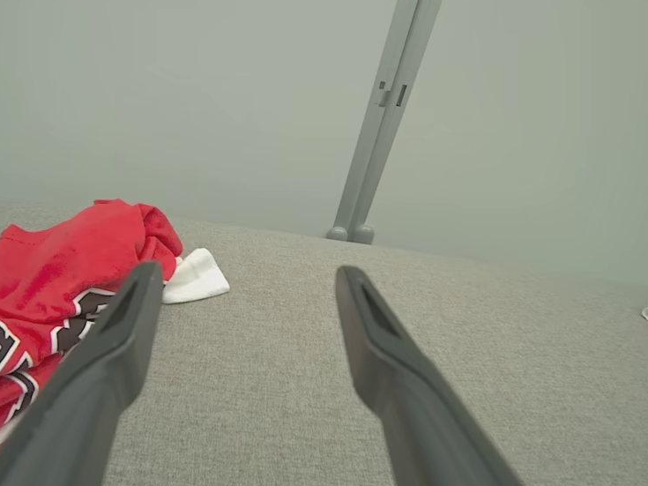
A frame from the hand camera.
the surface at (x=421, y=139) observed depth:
31 inches.
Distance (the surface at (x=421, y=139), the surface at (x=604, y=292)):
14 inches.
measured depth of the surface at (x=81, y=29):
22 inches.
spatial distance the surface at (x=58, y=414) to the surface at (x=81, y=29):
27 inches.
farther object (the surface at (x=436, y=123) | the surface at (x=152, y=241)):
The surface at (x=436, y=123).
